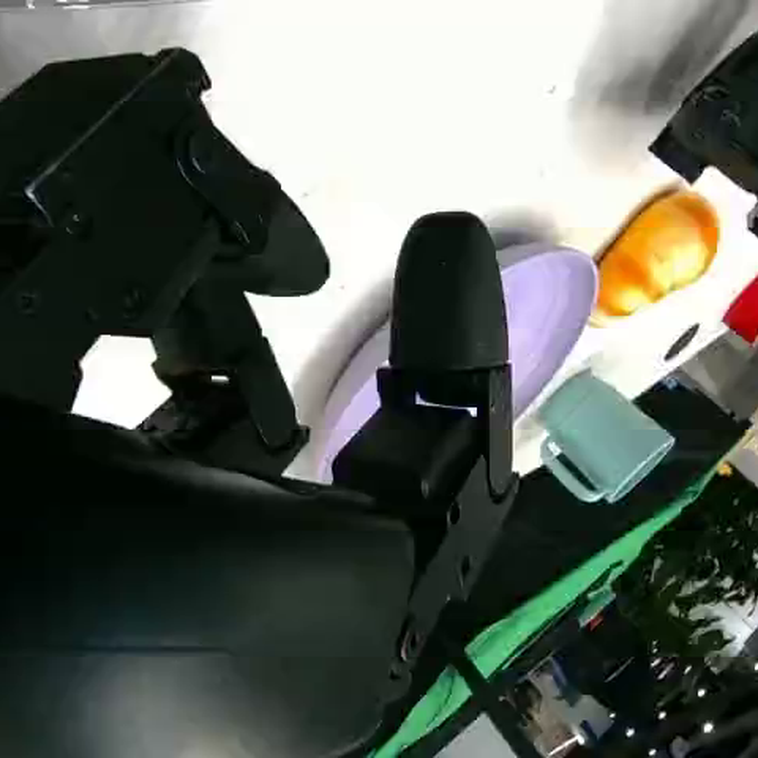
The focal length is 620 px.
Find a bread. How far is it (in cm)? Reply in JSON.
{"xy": [657, 248], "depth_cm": 37.9}
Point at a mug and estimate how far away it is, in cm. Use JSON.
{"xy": [604, 439], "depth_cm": 51.8}
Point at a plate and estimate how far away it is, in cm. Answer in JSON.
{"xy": [547, 308], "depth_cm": 38.0}
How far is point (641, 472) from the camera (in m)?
0.548
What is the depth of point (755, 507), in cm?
368.4
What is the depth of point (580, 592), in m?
1.114
